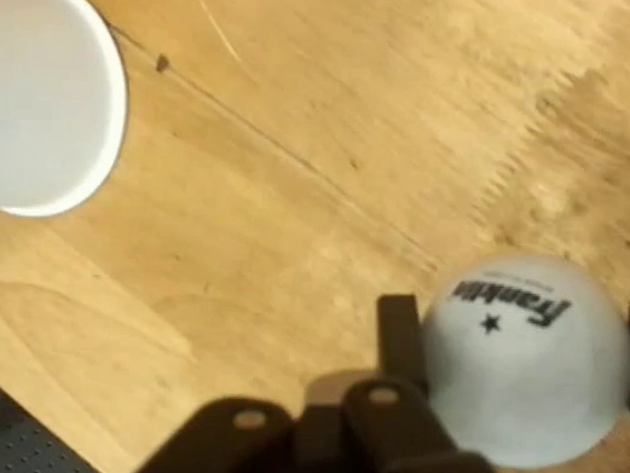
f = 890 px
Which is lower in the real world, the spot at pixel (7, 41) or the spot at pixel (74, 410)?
The spot at pixel (74, 410)
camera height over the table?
26.7 cm
